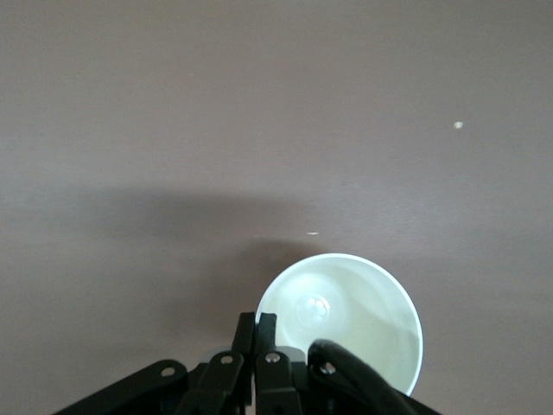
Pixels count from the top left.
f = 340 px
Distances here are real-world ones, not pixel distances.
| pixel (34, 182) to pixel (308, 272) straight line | 20.5 cm |
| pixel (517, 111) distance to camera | 22.9 cm |
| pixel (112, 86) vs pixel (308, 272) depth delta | 3.5 cm |
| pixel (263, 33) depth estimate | 23.7 cm |
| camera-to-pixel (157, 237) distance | 23.4 cm |
